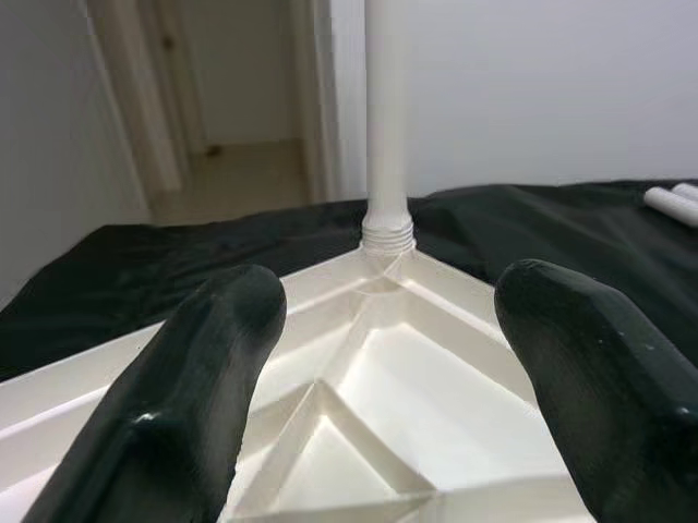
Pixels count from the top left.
Any idea how far the point at column 541, row 353 is from the point at column 388, row 311? In mm, please.

A straight line from the point at column 541, row 353 to the point at column 388, row 311 would be 293 millimeters long.

What distance separates the point at column 350, row 303 from the camera? In mm, please.

The camera sees the point at column 350, row 303 at a depth of 372 millimeters.

How far do you reckon the point at column 563, row 312 is from the point at column 453, row 353? In mm, please.

From the point at column 563, row 312 to the point at column 453, row 353 it is 269 millimeters.

please estimate depth for the point at column 541, row 353
In mm, please.

The image puts the point at column 541, row 353 at a depth of 84 millimeters.

